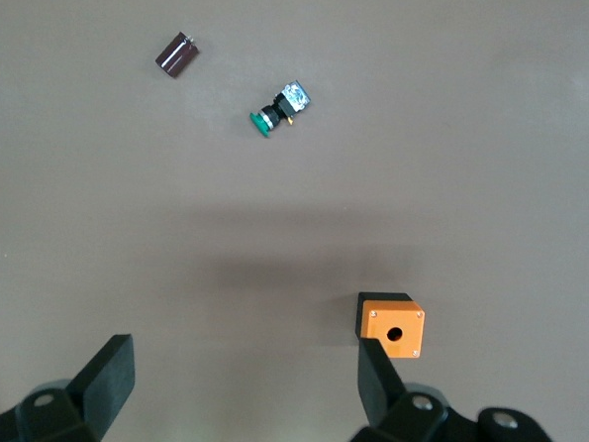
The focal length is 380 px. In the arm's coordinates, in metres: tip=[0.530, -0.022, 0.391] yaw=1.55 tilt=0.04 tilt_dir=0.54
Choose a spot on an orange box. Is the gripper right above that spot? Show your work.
Orange box: pixel (389, 318)
Spot straight below the gripper: (259, 207)
Gap right in the picture ≈ 0.178 m
Gap up in the picture ≈ -0.149 m
Picture right, in the arm's axes = (cos(yaw), sin(yaw)) = (cos(1.55), sin(1.55)) = (0.021, 1.000)
Picture up, in the arm's axes = (-sin(yaw), cos(yaw)) = (-1.000, 0.021)
Move = gap right * picture right + gap up * picture up = 0.178 * (0.021, 1.000) + (-0.149) * (-1.000, 0.021) = (0.153, 0.175) m
Target = tip + move = (0.530, -0.022) + (0.153, 0.175) = (0.683, 0.153) m
Distance to move = sqrt(0.153^2 + 0.175^2) = 0.232 m
Lined up (within 0.02 m)? 0.232 >= 0.02, so no
